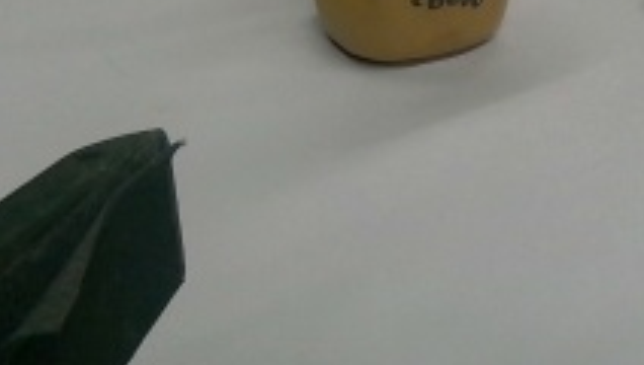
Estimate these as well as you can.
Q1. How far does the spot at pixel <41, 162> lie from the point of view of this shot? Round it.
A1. The z-distance from the camera to the spot at pixel <41, 162> is 23cm.

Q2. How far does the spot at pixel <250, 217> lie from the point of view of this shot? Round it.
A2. The z-distance from the camera to the spot at pixel <250, 217> is 21cm.

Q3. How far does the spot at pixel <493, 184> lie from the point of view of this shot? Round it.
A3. The z-distance from the camera to the spot at pixel <493, 184> is 22cm.

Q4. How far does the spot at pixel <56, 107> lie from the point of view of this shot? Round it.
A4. The z-distance from the camera to the spot at pixel <56, 107> is 25cm.

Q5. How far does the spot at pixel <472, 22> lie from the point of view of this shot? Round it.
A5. The z-distance from the camera to the spot at pixel <472, 22> is 26cm.

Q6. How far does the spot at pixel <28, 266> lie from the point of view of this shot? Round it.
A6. The z-distance from the camera to the spot at pixel <28, 266> is 7cm.

